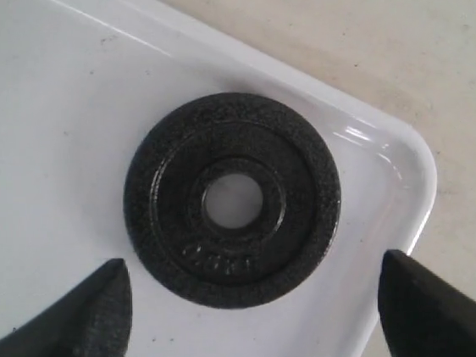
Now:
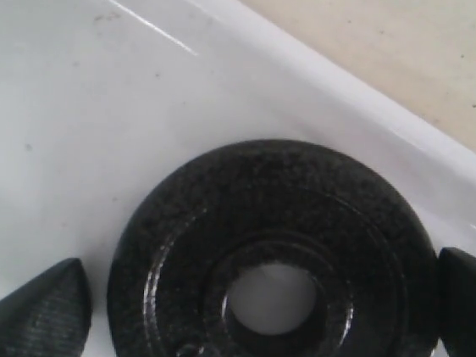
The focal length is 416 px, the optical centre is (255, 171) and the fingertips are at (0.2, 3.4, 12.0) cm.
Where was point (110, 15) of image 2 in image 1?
[111, 37]
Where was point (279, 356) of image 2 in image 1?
[247, 232]
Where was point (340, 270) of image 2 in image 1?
[274, 173]
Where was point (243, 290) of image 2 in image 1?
[213, 200]
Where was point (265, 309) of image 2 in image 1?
[229, 211]
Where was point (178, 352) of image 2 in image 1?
[183, 251]
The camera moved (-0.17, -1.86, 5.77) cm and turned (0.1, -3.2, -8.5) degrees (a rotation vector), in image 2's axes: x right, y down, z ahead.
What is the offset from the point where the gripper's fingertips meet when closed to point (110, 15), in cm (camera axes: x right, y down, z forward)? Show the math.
Same point in image 1: (111, 37)
Lens distortion: small
Corrected for the turn = (111, 37) rotated by (-0.1, 3.2, 8.5) degrees = (157, 22)
Shift in x = 157 - 110 = 47 px
Pixels from centre = 157 - 255 = -98 px
Depth = (focal length * move right - pixels from centre * move ahead) / shift = (416 * (-0.17) - (-98) * 5.77) / 47 = (-70.72 - (-565.46)) / 47 = 494.74 / 47 = 10.5 cm
Right of the camera = (x - centre x) * depth / focal length = (110 - 255) * 10.5 / 416 = -3.7 cm
Down from the camera = (y - centre y) * depth / focal length = (15 - 171) * 10.5 / 416 = -3.9 cm
Offset = (right, down, depth) - fingertips = (-3.7, -3.9, 10.5) - (0.2, 3.4, 12.0) = (-3.9, -7.3, -1.5) cm
Between the fingers? no
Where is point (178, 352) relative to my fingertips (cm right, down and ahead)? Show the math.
Same point in image 1: (183, 251)
Lens distortion: small
Corrected for the turn = (183, 251) rotated by (-0.1, 3.2, 8.5) degrees = (196, 241)
Shift in y = 241 - 352 = -111 px
Pixels from centre = 241 - 171 = 70 px
Depth = (focal length * move down - pixels from centre * move ahead) / shift = (416 * (-1.86) - 70 * 5.77) / (-111) = (-773.76 - 403.9) / (-111) = -1177.66 / (-111) = 10.6 cm
Right of the camera = (x - centre x) * depth / focal length = (178 - 255) * 10.6 / 416 = -2.0 cm
Down from the camera = (y - centre y) * depth / focal length = (352 - 171) * 10.6 / 416 = 4.6 cm
Offset = (right, down, depth) - fingertips = (-2.0, 4.6, 10.6) - (0.2, 3.4, 12.0) = (-2.2, 1.2, -1.4) cm
Between the fingers? maybe
